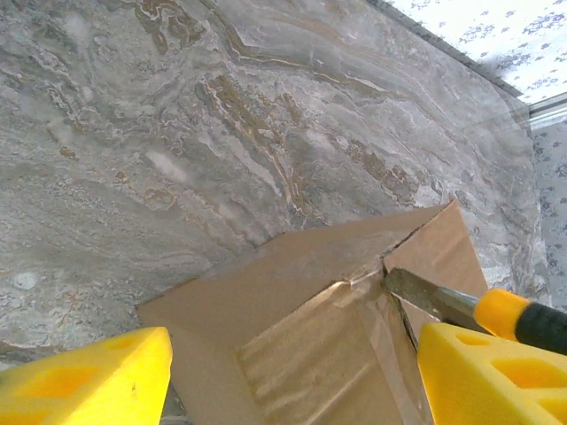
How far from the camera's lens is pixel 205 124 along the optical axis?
28.3 cm

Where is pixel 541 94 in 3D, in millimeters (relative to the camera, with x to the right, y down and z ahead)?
(500, -234, 676)

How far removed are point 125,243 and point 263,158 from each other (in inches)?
5.33

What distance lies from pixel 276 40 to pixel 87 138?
7.96 inches

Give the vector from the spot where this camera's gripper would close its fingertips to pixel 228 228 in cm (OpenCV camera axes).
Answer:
(-5.0, -2.2, 18.8)

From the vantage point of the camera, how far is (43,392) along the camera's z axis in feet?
0.22

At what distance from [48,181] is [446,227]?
0.762ft

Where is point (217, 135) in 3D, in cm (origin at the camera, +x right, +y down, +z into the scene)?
(-5.8, -6.5, 28.8)

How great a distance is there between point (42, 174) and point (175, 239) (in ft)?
0.31

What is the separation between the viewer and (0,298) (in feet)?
0.64

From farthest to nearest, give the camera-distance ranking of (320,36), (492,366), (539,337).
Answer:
(320,36)
(539,337)
(492,366)

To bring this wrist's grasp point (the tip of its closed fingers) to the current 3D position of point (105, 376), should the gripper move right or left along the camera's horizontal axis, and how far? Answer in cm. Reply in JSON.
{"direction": "left", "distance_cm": 3.5}

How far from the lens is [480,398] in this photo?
63mm

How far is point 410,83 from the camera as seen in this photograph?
17.94 inches

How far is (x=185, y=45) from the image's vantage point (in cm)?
28.3

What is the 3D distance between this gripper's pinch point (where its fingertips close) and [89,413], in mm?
49

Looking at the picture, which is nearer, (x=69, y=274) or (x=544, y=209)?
(x=69, y=274)

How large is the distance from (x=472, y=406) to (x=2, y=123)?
268 millimetres

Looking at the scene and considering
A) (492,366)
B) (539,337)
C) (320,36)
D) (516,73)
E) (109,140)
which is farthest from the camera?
(516,73)

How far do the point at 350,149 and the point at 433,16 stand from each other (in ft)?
0.89

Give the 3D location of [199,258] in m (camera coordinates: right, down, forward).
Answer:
(-0.067, 0.034, 0.265)

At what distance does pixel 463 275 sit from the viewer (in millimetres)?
161

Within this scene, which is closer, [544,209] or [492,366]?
[492,366]

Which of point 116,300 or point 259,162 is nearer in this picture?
point 116,300

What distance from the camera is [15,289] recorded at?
0.658ft

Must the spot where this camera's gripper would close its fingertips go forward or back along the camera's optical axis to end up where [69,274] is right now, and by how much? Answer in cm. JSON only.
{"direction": "forward", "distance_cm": 12.3}

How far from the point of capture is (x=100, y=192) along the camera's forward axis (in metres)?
0.23
